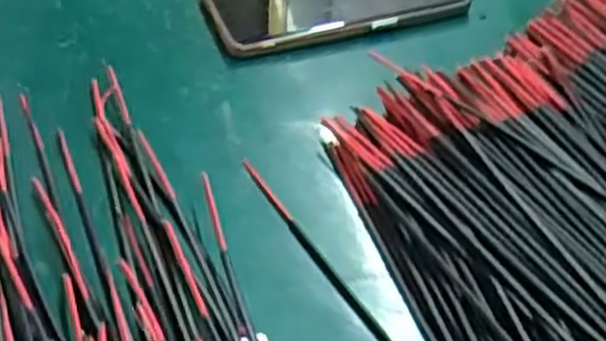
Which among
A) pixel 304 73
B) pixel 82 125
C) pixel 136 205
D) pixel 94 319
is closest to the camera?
pixel 94 319

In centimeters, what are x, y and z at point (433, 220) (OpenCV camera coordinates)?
(6.2, 2.4, 37.6)

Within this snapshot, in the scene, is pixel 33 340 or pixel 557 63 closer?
pixel 33 340

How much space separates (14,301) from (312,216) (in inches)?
5.74

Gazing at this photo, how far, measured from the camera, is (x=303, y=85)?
46.9 cm

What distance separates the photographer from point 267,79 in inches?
18.66

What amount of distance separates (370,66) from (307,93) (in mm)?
42

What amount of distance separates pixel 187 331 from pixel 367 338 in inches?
3.11

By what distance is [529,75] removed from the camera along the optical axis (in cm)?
44.9

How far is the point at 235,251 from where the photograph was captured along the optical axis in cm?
38.2

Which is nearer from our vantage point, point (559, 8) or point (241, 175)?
point (241, 175)

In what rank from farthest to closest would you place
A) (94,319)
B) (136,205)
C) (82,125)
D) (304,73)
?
(304,73) > (82,125) > (136,205) > (94,319)

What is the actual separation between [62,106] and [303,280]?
0.177m

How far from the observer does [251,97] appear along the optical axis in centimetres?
46.3

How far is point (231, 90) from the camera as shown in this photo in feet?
1.532

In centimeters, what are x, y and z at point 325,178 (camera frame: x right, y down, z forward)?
(1.2, 0.4, 41.6)

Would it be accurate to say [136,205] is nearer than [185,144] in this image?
Yes

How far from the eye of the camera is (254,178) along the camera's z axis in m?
0.410

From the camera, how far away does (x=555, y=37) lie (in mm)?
469

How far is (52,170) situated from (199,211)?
8.6 centimetres

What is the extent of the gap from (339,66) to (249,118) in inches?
2.67

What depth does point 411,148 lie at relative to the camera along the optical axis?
404mm

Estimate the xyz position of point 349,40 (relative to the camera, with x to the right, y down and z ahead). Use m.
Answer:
(0.029, -0.081, 0.501)
